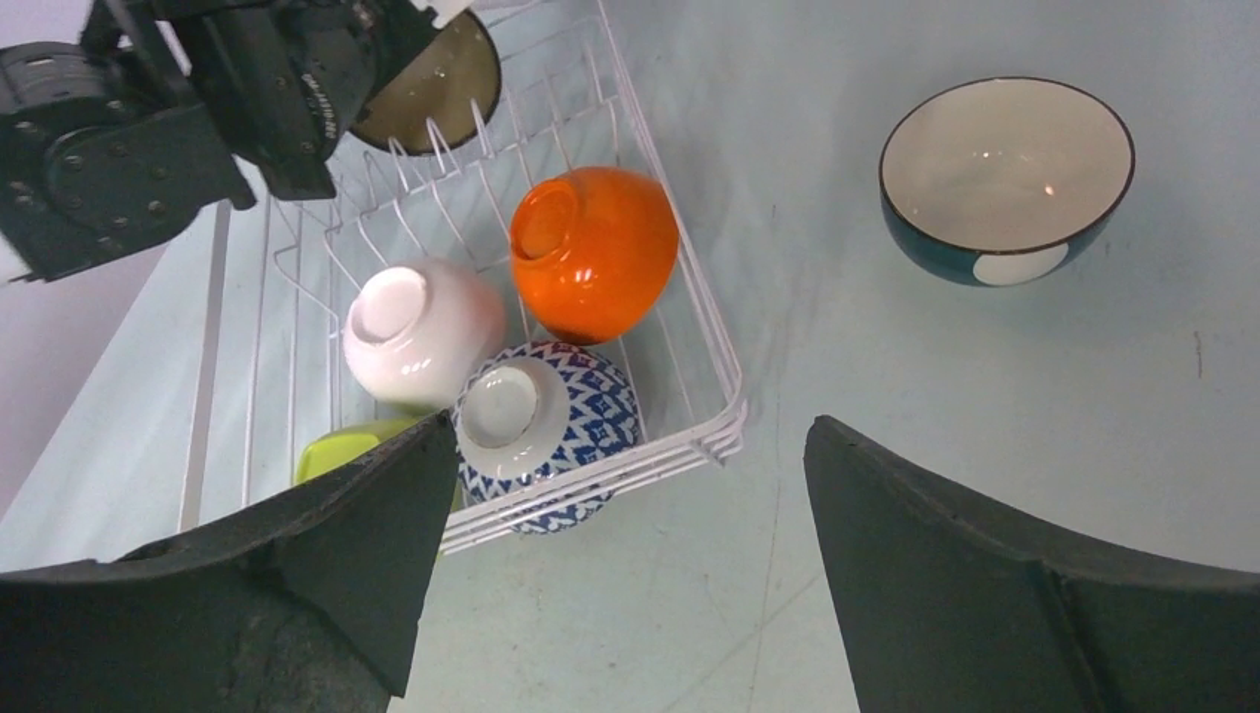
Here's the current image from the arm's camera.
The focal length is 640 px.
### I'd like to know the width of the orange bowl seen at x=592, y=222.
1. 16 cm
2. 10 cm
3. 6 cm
2

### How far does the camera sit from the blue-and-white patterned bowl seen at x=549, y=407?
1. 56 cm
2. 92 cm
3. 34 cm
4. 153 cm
3

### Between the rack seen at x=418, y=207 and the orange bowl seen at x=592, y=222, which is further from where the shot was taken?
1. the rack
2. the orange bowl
1

